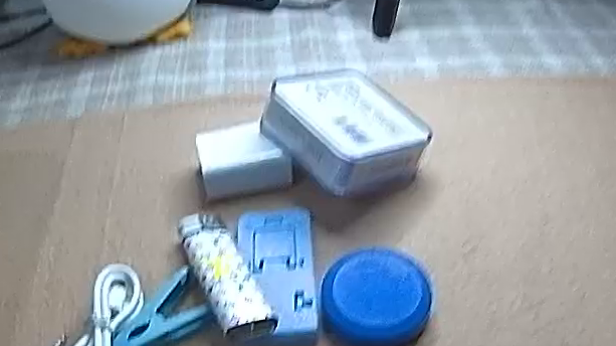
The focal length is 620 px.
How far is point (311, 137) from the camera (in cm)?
29.6
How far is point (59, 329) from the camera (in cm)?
28.9
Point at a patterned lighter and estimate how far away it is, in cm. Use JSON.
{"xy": [227, 281], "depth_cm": 27.2}
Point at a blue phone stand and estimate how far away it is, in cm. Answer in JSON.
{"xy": [278, 276], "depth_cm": 28.7}
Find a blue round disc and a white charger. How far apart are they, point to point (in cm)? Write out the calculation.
Blue round disc: pixel (377, 303), depth ~ 26.3 cm
White charger: pixel (241, 161), depth ~ 31.7 cm
Offset across the image ~ 9.0 cm
Depth offset = 31.7 - 26.3 = 5.4 cm
Total distance = sqrt(offset across the image**2 + depth offset**2) = sqrt(9.0**2 + 5.4**2) = 10.5 cm
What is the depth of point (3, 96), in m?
0.437
